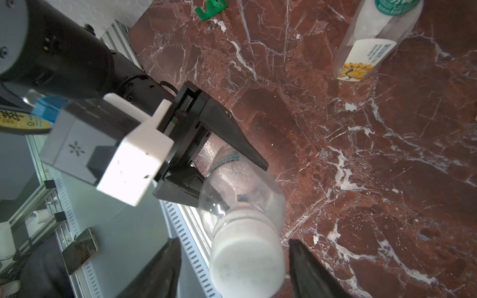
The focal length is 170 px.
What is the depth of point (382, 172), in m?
0.299
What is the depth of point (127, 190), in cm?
8.4
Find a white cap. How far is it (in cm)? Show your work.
Pixel: (247, 256)
Endpoints: (210, 257), (284, 257)
Apparent span = 284 − 210 = 74 px
Real span ≈ 3.6 cm
Depth = focal length × real span / apparent span = 170 × 3.6 / 74 = 8.3 cm
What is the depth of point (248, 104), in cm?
38.5
